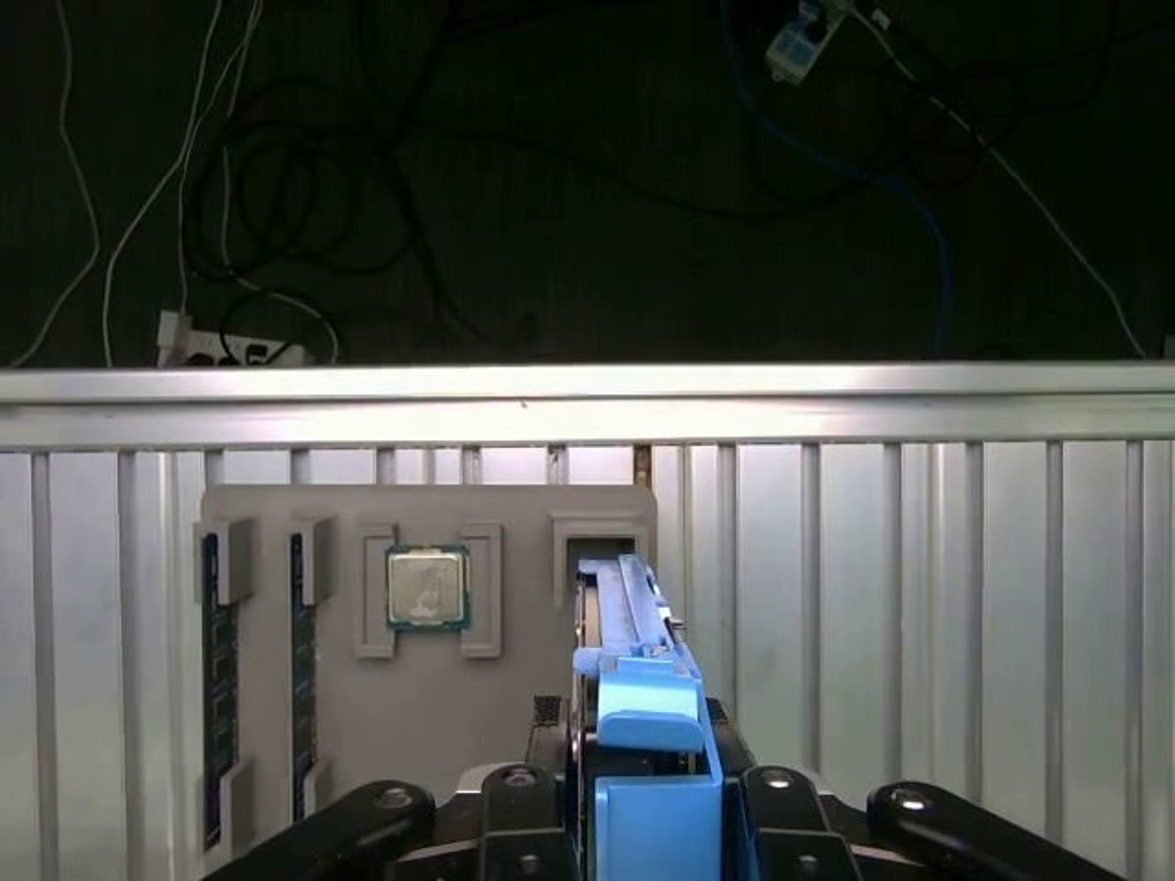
Operator: What is the true 3D distance from the disk at pixel x=632, y=643 to the ribbed metal table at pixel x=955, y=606 (centimeters)? A rough figure will do.
Robot: 25cm
Operator: Which is closer to the camera if you compare the grey tray and the disk?
Robot: the disk
Operator: Measured side to side, is the processor chip larger than 1cm? Reply YES or NO.
Robot: YES
Operator: The processor chip at pixel x=426, y=588 is how far from the grey tray at pixel x=514, y=700 (centimeters)? A rough figure will do.
Robot: 7cm
Operator: Say the depth of the ribbed metal table. (Unit: centimeters) A rough figure will do.
Robot: 35cm
